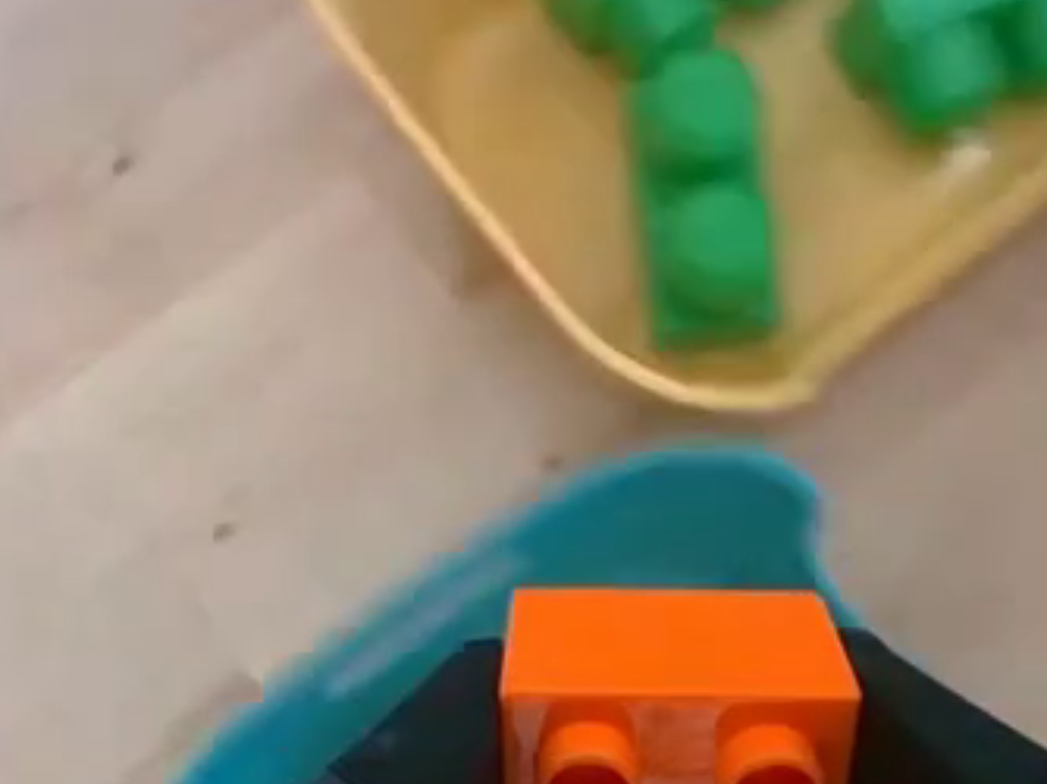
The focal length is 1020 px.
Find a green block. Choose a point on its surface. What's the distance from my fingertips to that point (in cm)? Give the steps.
Where the fingertips would meet: at (666, 701), depth ≈ 11.0 cm
Green block: at (694, 105), depth ≈ 23.3 cm
Ahead = object depth - fingertip depth = 23.3 - 11.0 = 12.3 cm
Right of the fingertips ≈ 1.8 cm
Down from the fingertips ≈ -11.6 cm
Distance = √(ahead² + right² + down²) = √(12.3² + 1.8² + (-11.6)²) = 17.0 cm
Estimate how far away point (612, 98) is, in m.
0.269
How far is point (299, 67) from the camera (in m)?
0.274
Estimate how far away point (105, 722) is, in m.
0.260
